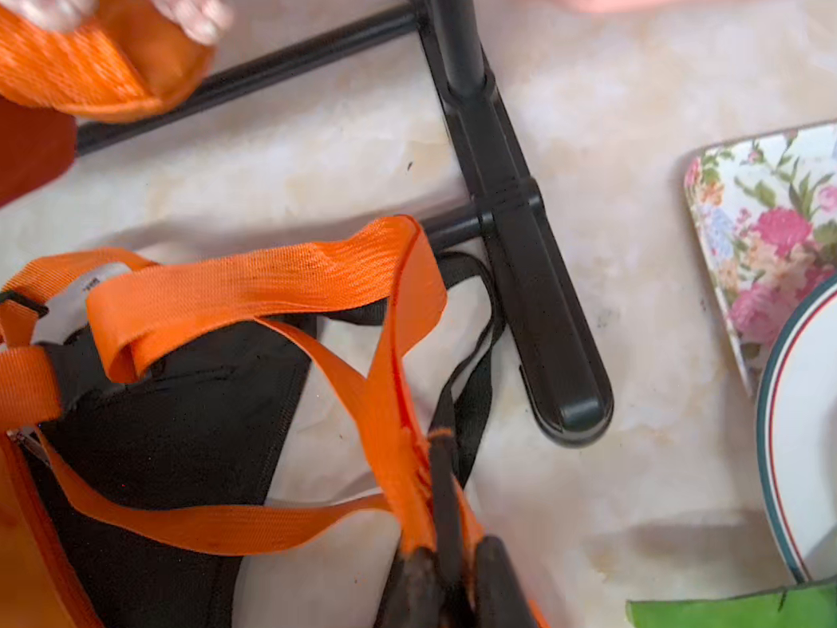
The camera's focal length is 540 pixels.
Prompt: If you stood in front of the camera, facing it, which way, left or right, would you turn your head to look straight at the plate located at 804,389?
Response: Left

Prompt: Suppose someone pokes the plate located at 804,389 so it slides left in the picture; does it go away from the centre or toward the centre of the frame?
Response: Toward the centre

